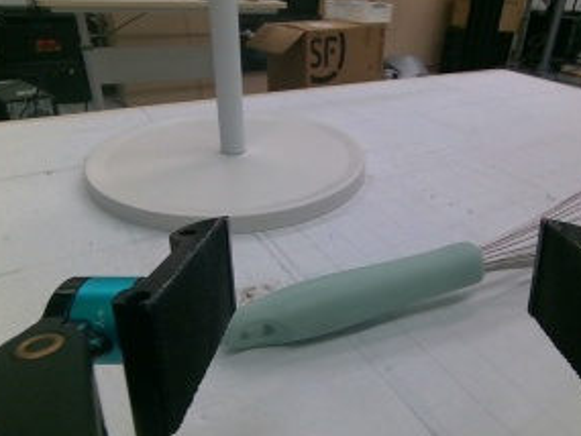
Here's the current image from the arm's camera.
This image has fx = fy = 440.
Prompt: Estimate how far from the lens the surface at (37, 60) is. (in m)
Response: 2.47 m

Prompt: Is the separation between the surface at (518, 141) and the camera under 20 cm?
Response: nope

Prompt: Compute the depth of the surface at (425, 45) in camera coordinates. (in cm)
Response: 319 cm

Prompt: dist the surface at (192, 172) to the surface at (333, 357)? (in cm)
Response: 19 cm

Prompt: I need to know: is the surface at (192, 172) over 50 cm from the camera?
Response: nope

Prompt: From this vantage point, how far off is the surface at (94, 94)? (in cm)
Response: 199 cm

